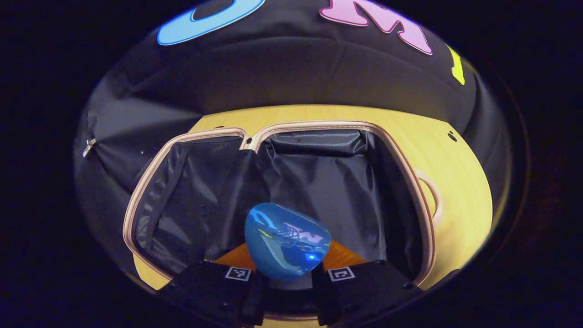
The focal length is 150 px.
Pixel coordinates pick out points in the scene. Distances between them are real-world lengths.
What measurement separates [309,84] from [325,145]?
0.228 metres

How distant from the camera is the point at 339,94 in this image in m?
0.374

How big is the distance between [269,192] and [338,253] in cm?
16.0

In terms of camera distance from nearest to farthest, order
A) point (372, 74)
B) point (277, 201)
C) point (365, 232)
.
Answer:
point (365, 232), point (277, 201), point (372, 74)

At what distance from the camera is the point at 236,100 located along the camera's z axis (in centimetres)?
39.6

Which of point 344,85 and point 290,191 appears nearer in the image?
point 290,191

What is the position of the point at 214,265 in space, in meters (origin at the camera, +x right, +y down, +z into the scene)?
(-0.050, 0.069, 0.061)

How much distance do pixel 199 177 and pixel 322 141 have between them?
0.226 m

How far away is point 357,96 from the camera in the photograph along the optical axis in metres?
0.373

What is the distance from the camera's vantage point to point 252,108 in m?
0.443

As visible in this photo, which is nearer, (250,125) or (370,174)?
(370,174)

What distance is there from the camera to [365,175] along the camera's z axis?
0.237 meters

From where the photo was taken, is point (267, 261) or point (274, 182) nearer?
point (267, 261)

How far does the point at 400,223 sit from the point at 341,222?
0.089 meters

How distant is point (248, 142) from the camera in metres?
0.228

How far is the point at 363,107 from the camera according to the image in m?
0.425

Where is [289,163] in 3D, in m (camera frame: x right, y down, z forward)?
(-0.009, -0.007, 0.271)

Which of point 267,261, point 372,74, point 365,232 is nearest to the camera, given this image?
point 267,261

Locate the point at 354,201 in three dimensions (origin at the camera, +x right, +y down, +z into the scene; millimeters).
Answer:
(91, 60, 209)

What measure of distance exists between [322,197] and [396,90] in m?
0.434

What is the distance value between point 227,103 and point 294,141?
32.0cm

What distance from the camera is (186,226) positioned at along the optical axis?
0.157 m

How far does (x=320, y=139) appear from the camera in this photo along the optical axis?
0.849ft
